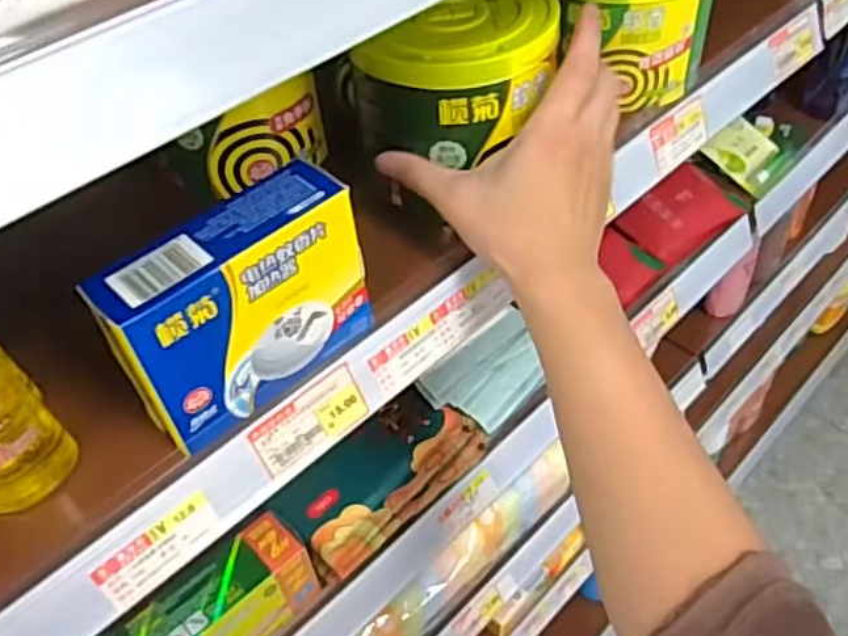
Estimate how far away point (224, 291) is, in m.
0.384
